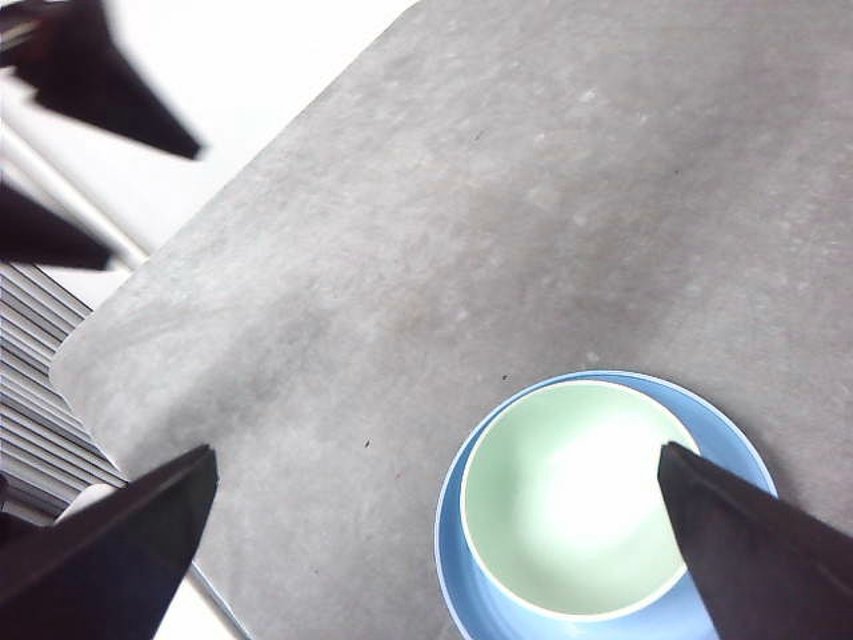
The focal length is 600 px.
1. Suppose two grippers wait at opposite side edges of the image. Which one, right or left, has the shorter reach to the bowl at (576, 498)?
right
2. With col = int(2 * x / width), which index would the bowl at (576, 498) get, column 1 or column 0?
column 1
